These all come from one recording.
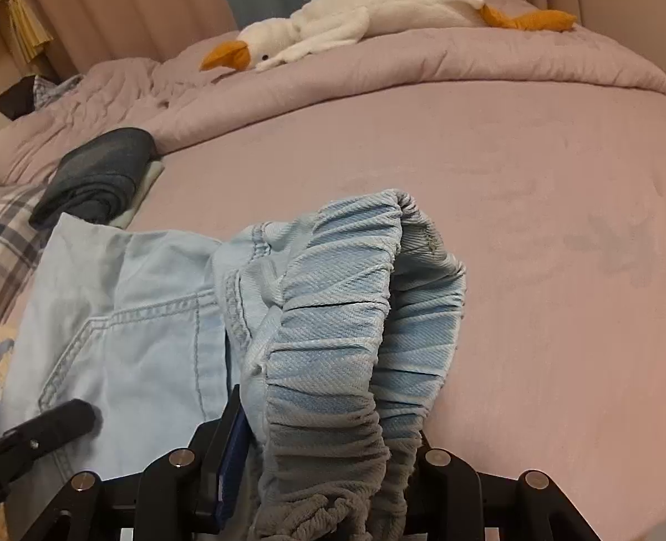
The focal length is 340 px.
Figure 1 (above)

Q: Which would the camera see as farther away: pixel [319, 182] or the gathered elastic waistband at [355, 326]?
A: Pixel [319, 182], I'd say.
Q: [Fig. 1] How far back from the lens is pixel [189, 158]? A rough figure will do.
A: Roughly 58 centimeters from the viewpoint.
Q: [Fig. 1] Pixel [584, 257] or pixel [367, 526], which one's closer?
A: Pixel [367, 526] sits closer.
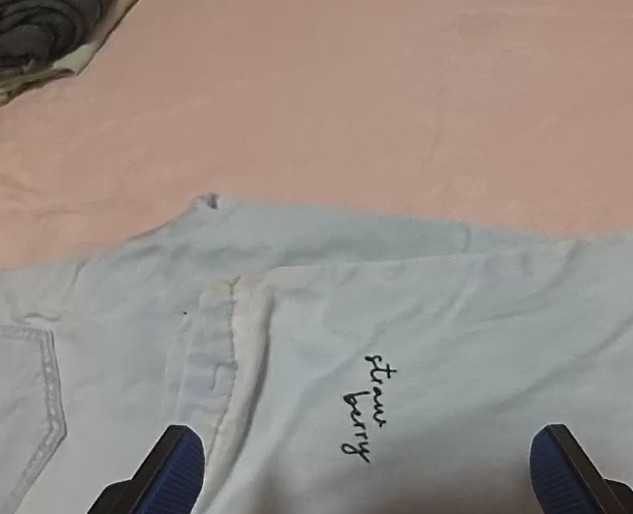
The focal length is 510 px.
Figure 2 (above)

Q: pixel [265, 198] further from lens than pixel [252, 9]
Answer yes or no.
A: No
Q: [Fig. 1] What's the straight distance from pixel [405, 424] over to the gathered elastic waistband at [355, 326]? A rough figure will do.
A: approx 4 centimeters
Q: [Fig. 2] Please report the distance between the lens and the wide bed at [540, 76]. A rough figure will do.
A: Roughly 26 centimeters from the viewpoint.
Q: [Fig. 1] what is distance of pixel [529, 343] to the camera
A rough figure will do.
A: Maybe 21 centimeters.
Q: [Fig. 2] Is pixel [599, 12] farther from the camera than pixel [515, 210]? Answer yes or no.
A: Yes
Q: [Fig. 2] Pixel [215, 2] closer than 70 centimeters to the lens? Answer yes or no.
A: Yes
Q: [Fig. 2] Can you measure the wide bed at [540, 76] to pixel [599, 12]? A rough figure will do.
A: They're about 9 centimeters apart.
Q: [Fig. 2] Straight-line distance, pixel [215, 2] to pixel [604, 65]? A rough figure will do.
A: I'd say 35 centimeters.
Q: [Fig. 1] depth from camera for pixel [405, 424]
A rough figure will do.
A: 9 centimeters or so.
